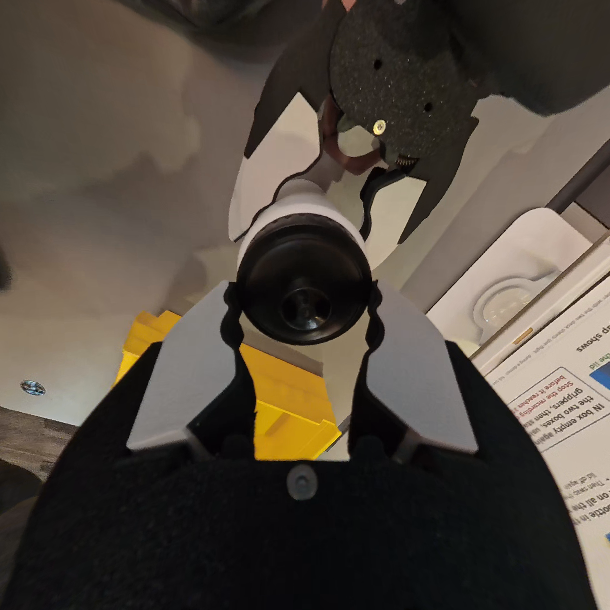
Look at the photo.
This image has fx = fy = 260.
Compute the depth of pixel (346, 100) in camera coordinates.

around 11.9 centimetres

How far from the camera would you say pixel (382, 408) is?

around 6.7 centimetres

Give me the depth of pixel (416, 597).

around 3.7 centimetres

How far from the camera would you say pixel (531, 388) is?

around 22.6 centimetres

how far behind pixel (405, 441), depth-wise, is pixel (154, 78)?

around 17.2 centimetres

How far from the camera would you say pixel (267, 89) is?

around 12.0 centimetres

